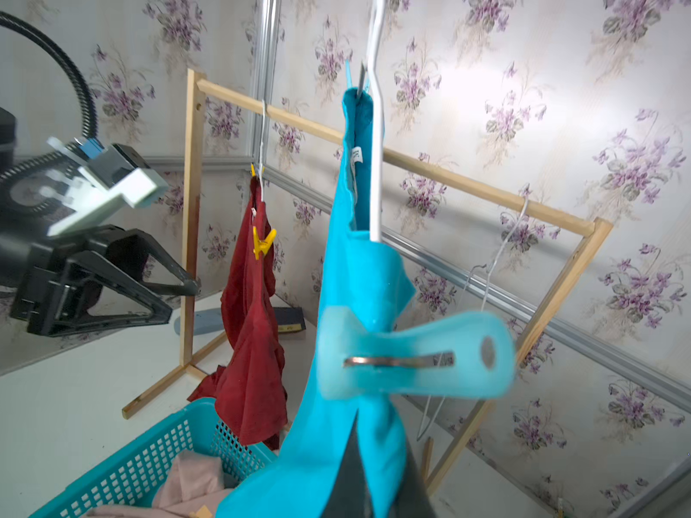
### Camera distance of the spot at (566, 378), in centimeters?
The camera is 57.8 cm from the spot at (566, 378).

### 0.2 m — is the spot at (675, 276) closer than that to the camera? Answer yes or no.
no

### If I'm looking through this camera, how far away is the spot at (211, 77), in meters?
That's 0.757 m.

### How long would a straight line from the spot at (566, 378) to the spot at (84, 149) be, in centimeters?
Best guess: 82.9 cm.

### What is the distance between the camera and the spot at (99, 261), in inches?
10.0 in.

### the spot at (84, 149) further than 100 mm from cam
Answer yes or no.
yes

